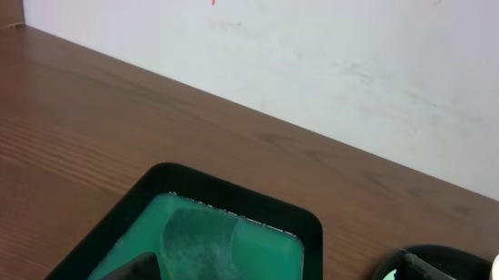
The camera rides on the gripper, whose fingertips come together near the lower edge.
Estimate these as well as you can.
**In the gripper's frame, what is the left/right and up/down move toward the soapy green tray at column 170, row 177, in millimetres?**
left: 117 mm and down: 80 mm

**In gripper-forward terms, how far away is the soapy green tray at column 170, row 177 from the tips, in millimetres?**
about 209 mm

